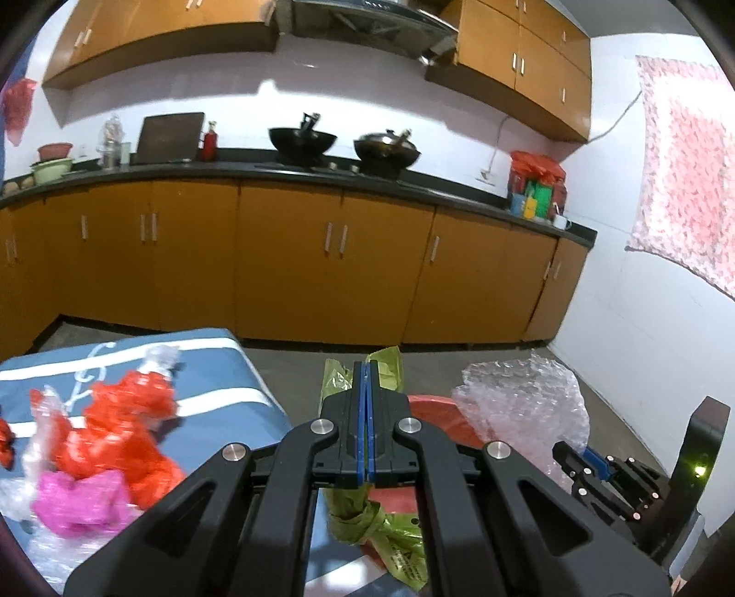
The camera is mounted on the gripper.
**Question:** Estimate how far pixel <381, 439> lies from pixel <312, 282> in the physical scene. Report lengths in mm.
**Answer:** 1062

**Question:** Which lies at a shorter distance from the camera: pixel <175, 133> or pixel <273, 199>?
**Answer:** pixel <273, 199>

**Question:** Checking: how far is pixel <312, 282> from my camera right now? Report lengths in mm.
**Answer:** 1109

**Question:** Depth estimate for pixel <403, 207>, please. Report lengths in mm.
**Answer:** 1050

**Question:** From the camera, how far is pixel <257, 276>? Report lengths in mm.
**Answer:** 1046

